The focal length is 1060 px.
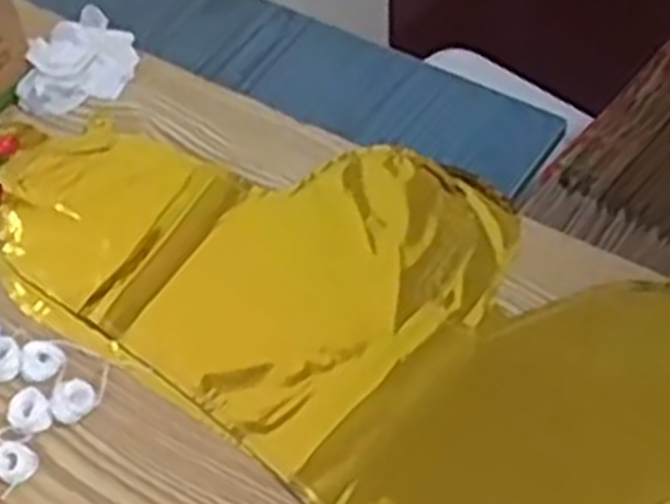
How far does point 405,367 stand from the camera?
52.8 centimetres

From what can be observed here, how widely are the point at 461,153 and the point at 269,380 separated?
0.850 ft

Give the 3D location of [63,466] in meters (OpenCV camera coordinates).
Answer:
(-0.131, 0.103, 0.503)

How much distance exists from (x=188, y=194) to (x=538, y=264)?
0.647 feet

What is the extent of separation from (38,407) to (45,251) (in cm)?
10.8

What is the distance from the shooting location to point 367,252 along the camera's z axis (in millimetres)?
581

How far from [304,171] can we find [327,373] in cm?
14.2

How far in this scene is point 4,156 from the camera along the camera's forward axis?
0.630m

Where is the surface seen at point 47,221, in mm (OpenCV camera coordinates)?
(-162, -17, 600)

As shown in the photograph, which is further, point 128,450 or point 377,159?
point 377,159

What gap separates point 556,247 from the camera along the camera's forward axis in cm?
58.5

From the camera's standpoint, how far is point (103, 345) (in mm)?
550

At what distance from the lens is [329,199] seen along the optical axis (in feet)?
1.984

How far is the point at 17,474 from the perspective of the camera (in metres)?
0.495

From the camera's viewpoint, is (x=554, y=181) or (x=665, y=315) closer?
(x=665, y=315)

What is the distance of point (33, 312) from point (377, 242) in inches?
7.39

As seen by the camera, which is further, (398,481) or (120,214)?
(120,214)

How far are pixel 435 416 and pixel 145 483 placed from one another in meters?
0.142

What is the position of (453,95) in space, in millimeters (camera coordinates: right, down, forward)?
(77, -101, 706)

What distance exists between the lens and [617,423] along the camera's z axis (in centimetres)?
50.9

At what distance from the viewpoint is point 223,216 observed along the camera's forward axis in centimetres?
61.1

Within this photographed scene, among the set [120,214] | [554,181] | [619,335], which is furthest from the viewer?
[554,181]

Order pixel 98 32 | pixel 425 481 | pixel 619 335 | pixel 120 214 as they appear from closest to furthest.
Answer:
pixel 425 481
pixel 619 335
pixel 120 214
pixel 98 32
